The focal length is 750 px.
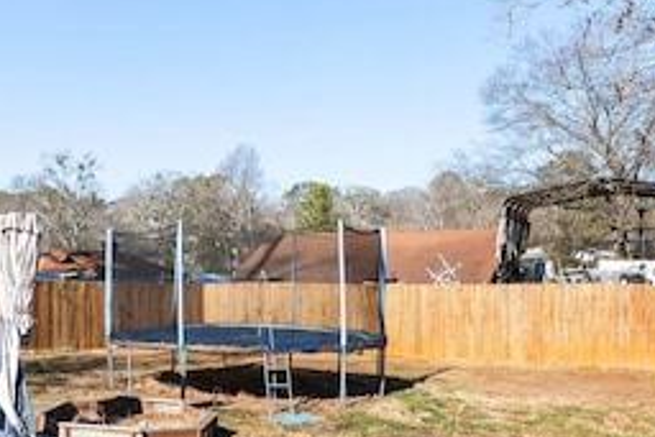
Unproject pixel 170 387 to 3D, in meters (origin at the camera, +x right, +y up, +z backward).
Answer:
(-2.05, -2.20, -9.45)

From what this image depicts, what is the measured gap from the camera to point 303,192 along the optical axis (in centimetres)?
4651

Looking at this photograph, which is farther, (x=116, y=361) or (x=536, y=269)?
(x=536, y=269)

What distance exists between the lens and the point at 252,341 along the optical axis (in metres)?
9.01

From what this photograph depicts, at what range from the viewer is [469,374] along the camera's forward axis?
12612 mm

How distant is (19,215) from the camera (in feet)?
19.2

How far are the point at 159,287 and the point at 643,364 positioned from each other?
986 centimetres

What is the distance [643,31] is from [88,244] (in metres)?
24.5

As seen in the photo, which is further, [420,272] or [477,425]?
[420,272]

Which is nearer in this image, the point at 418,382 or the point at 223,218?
the point at 418,382

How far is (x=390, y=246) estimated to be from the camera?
2267cm

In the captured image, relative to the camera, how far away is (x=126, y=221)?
36.3 meters

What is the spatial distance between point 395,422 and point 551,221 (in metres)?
25.1

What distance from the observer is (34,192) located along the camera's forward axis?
31813 mm

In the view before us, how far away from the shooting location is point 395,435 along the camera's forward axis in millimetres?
7204

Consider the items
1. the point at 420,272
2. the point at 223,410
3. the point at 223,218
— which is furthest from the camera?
the point at 223,218

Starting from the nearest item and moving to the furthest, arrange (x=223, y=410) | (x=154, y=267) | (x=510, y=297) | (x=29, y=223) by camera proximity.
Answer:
(x=29, y=223) → (x=223, y=410) → (x=510, y=297) → (x=154, y=267)

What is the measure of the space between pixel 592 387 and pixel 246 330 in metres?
5.01

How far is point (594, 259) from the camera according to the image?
28157 millimetres

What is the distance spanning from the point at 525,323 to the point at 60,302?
896 centimetres

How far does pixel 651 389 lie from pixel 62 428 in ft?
28.6

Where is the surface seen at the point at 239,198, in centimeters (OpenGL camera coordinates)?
(-462, 98, -3785)

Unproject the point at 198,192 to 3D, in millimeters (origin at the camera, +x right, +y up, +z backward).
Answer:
(-6367, 1202, -35979)
